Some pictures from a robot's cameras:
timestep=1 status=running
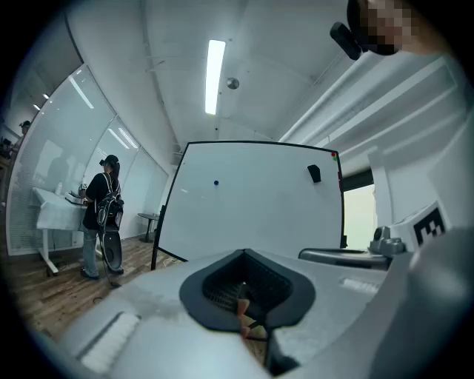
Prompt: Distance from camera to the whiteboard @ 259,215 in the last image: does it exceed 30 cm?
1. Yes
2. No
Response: 1

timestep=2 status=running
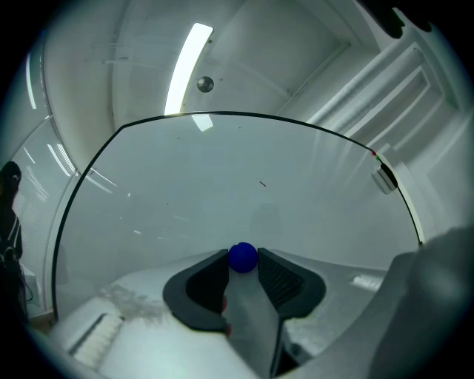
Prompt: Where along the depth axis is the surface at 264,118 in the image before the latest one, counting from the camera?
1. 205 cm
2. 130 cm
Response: 1

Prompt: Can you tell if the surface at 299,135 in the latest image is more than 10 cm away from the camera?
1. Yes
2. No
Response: 1

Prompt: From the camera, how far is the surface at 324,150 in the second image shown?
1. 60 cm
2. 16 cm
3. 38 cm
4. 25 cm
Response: 4

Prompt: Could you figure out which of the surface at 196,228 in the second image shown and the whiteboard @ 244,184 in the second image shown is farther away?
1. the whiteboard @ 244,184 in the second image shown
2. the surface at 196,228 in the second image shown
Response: 1

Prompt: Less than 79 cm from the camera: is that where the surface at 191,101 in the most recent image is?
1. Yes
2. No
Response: 2

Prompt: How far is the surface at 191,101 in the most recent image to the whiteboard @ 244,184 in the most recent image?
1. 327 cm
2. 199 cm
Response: 2

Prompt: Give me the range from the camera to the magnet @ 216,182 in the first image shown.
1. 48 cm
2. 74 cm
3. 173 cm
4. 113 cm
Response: 2

